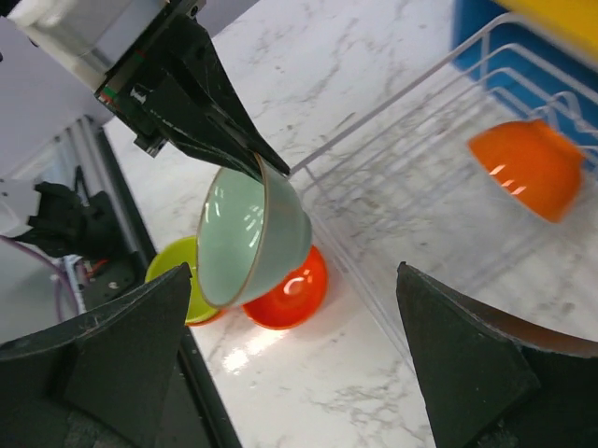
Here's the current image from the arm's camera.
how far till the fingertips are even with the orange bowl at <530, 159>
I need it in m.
0.168 meters

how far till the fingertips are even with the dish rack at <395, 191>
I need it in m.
0.257 meters

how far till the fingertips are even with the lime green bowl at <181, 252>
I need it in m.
0.199 meters

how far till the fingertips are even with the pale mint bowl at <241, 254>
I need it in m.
0.097 meters

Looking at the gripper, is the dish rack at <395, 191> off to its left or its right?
Right

